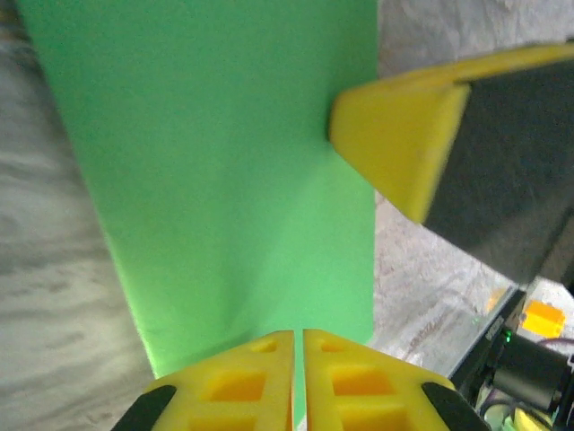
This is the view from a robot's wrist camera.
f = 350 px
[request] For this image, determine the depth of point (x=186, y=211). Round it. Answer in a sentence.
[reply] Along the camera's viewing axis, point (x=186, y=211) is 8 cm out.
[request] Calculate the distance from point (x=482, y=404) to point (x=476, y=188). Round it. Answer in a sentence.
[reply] The real-world distance between point (x=482, y=404) and point (x=476, y=188) is approximately 39 cm.
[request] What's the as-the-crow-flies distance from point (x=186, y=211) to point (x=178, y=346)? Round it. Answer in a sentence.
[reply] As the crow flies, point (x=186, y=211) to point (x=178, y=346) is 4 cm.
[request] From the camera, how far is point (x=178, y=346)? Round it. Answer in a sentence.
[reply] Along the camera's viewing axis, point (x=178, y=346) is 9 cm out.
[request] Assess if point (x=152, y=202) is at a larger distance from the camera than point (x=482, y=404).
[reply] No
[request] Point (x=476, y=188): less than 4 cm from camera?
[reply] No
